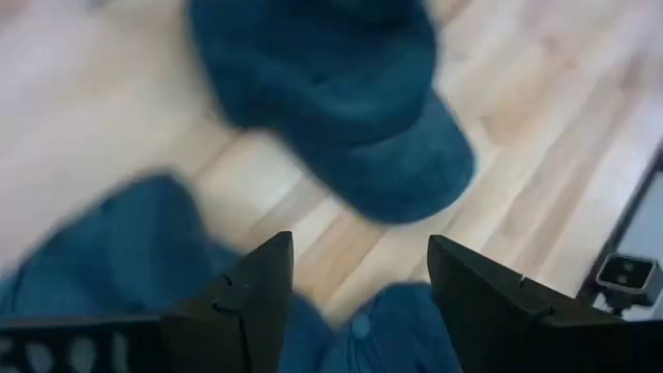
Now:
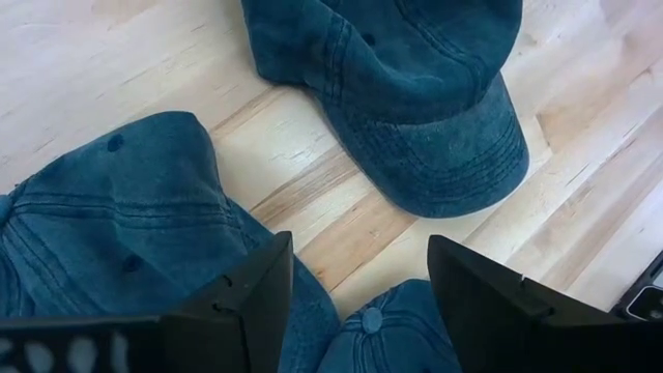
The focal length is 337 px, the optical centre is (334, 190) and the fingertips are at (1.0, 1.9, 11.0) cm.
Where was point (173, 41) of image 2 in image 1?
[151, 106]
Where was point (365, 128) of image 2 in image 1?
[327, 156]
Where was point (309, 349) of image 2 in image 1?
[305, 360]
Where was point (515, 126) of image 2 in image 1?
[457, 133]
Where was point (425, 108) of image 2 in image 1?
[373, 130]
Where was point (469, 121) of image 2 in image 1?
[415, 135]
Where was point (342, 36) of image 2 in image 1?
[290, 83]
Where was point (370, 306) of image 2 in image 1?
[358, 313]
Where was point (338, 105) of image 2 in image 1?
[299, 139]
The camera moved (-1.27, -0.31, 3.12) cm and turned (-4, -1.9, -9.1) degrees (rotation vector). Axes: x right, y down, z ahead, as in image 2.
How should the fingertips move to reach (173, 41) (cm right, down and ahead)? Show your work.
Match in image 1: (151, 106)
Lens distortion: small, but the shift is too small to rely on once the turn is undone
Depth ≈ 21.2 cm
Right of the camera ≈ -10.3 cm
Down from the camera ≈ -9.5 cm
From the fingertips = (right, down, depth) − fingertips = (-10.3, -9.5, 21.2) − (1.0, 1.9, 11.0) = (-11.3, -11.4, 10.2) cm
Between the fingers? no
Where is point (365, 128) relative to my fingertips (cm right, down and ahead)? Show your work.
Match in image 1: (327, 156)
Lens distortion: small
Corrected for the turn = (327, 156) rotated by (4, 1.9, 9.1) degrees = (346, 132)
Parallax in x = 346 − 365 = -19 px
Pixels from centre = 346 − 334 = 12 px
Depth = (focal length × move right − pixels from centre × move ahead) ÷ parallax = (337 × (-1.27) − 12 × 3.12) ÷ (-19) = (-427.99 − 37.44) ÷ (-19) = -465.43 ÷ (-19) = 24.5 cm
Right of the camera = (x − centre x) × depth ÷ focal length = (365 − 334) × 24.5 ÷ 337 = 2.3 cm
Down from the camera = (y − centre y) × depth ÷ focal length = (128 − 190) × 24.5 ÷ 337 = -4.5 cm
From the fingertips = (right, down, depth) − fingertips = (2.3, -4.5, 24.5) − (1.0, 1.9, 11.0) = (1.3, -6.4, 13.5) cm
Between the fingers? no
